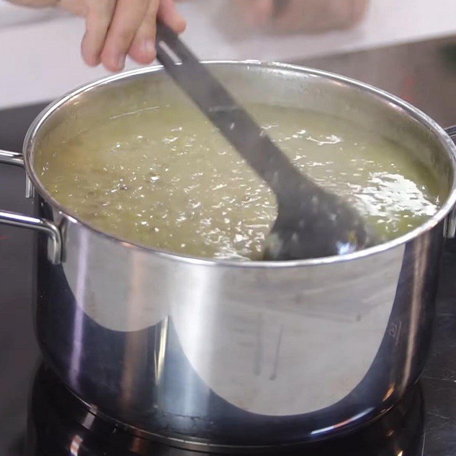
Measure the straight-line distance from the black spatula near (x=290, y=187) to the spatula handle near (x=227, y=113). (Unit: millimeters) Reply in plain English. Between the black spatula near (x=290, y=187) and the spatula handle near (x=227, y=113), the distance is 74 millimeters.
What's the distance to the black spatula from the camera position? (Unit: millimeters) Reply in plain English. The black spatula has a depth from the camera of 701 millimeters.
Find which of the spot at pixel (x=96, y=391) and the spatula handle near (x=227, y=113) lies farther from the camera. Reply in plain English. In this photo, of the spot at pixel (x=96, y=391) and the spatula handle near (x=227, y=113), the more distant one is the spatula handle near (x=227, y=113).
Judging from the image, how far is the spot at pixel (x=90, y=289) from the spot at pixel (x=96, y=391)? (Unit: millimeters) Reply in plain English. The spot at pixel (x=96, y=391) lies at a distance from the spot at pixel (x=90, y=289) of about 62 millimeters.
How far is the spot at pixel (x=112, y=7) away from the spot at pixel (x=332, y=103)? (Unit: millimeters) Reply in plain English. The 3D distance between the spot at pixel (x=112, y=7) and the spot at pixel (x=332, y=103) comes to 156 millimeters.
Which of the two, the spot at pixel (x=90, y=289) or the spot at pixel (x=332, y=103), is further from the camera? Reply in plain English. Ranking the spot at pixel (x=90, y=289) and the spot at pixel (x=332, y=103) by depth, the farther comes out as the spot at pixel (x=332, y=103).
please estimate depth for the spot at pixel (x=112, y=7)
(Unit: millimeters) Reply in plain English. The depth of the spot at pixel (x=112, y=7) is 798 millimeters.
